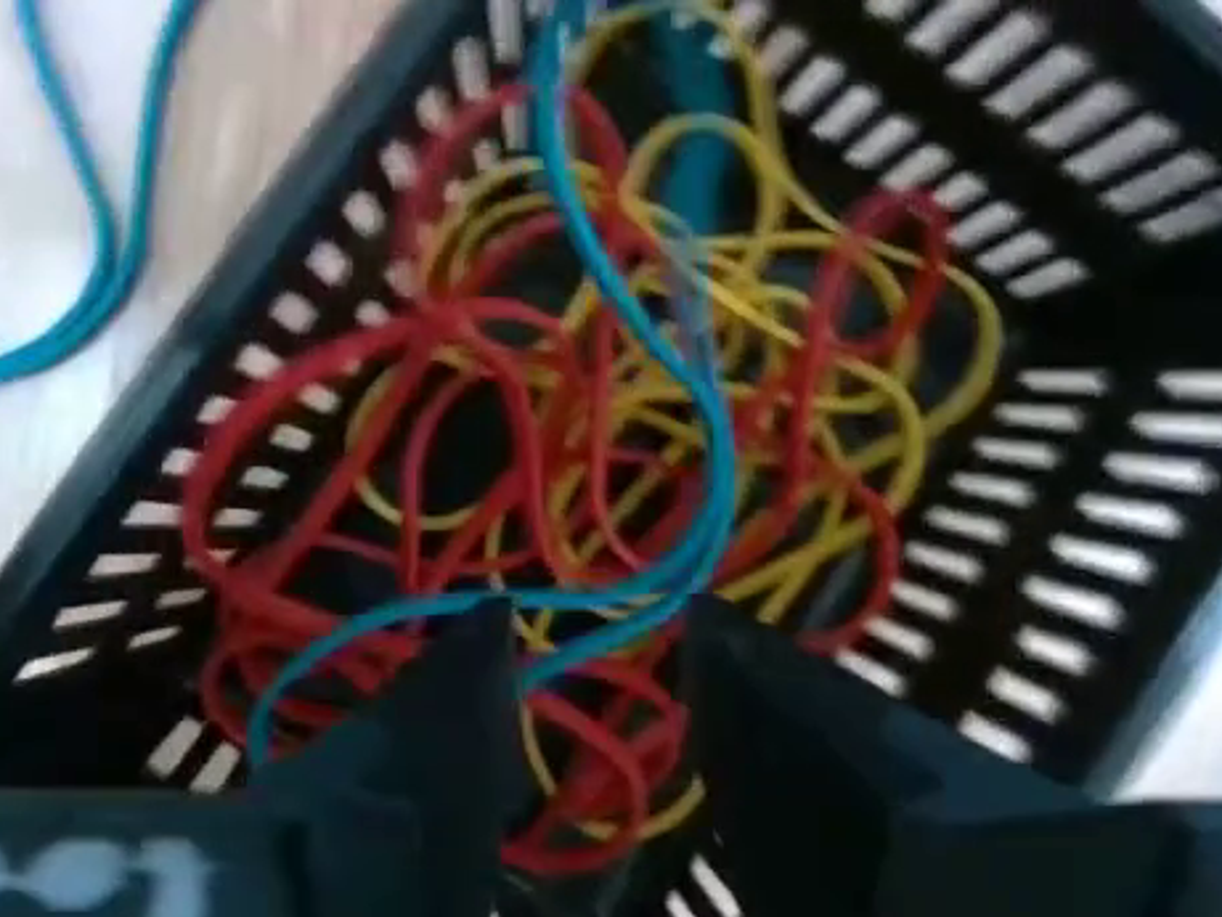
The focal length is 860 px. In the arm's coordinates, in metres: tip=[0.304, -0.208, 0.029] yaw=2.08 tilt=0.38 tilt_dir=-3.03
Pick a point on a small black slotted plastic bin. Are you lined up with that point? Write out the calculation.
Small black slotted plastic bin: at (1143, 176)
Where the gripper would land: (581, 617)
Gap right in the image ≈ 0.068 m
Gap up in the image ≈ 0.058 m
Image right, in the arm's axes = (cos(yaw), sin(yaw)) = (cos(2.08), sin(2.08)) = (-0.487, 0.873)
Image up, in the arm's axes = (-sin(yaw), cos(yaw)) = (-0.873, -0.487)
Move = gap right * image right + gap up * image up = 0.068 * (-0.487, 0.873) + 0.058 * (-0.873, -0.487) = (-0.084, 0.031) m
Target = tip + move = (0.304, -0.208) + (-0.084, 0.031) = (0.220, -0.177) m
Distance to move = sqrt((-0.084)^2 + 0.031^2) = 0.090 m
Lined up (within 0.02 m)? 0.090 >= 0.02, so no
